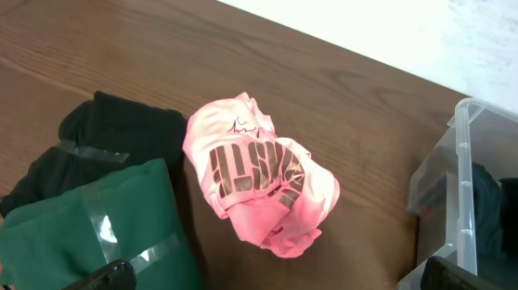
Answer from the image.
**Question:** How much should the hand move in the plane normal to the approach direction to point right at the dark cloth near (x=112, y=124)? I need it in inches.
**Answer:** left: 7.0 inches; down: 1.2 inches

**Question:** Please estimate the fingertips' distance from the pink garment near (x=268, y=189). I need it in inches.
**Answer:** about 8.9 inches

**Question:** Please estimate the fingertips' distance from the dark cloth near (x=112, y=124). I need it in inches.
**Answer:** about 12.1 inches

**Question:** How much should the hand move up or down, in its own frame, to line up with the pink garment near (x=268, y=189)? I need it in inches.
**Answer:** down: 3.6 inches

